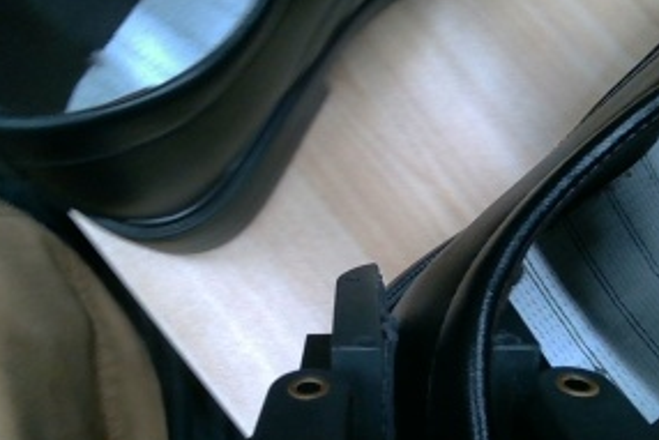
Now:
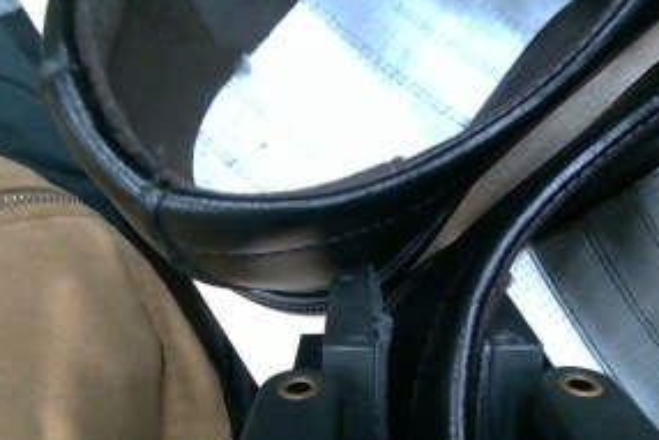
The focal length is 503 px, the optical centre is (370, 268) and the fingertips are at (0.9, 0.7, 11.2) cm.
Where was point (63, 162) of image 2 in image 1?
out of view
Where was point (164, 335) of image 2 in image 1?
[93, 311]
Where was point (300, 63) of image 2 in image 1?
[142, 51]
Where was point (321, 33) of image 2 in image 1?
[156, 30]
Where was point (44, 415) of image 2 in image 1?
out of view
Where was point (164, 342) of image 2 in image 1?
[93, 316]
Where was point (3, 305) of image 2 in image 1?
out of view
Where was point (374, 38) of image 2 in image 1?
[197, 27]
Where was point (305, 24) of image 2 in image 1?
[142, 21]
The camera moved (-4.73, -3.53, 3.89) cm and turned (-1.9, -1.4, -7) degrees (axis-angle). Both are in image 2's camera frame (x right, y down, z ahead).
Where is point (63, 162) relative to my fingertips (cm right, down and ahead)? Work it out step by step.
Match in image 1: out of view, so can't triangulate
Depth by eye ≈ 24.7 cm
Right of the camera ≈ -15.2 cm
Down from the camera ≈ -5.3 cm
From the fingertips = (right, down, depth) - fingertips = (-15.2, -5.3, 24.7) - (0.9, 0.7, 11.2) = (-16.1, -6.0, 13.5) cm
Between the fingers? no
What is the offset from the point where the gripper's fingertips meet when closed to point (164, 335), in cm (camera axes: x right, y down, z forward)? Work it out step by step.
Match in image 1: (93, 311)
Lens distortion: small
With the camera's turn undone = (93, 311) rotated by (1.9, 1.4, 7) degrees = (107, 261)
Shift in y = 261 - 335 = -74 px
Pixels from centre = 261 - 268 = -7 px
Depth = (focal length * move down - pixels from centre * move ahead) / shift = (503 * (-3.53) - (-7) * 3.89) / (-74) = (-1775.59 - (-27.23)) / (-74) = -1748.36 / (-74) = 23.6 cm
Right of the camera = (x - centre x) * depth / focal length = (164 - 370) * 23.6 / 503 = -9.7 cm
Down from the camera = (y - centre y) * depth / focal length = (335 - 268) * 23.6 / 503 = 3.1 cm
From the fingertips = (right, down, depth) - fingertips = (-9.7, 3.1, 23.6) - (0.9, 0.7, 11.2) = (-10.6, 2.4, 12.4) cm
Between the fingers? no
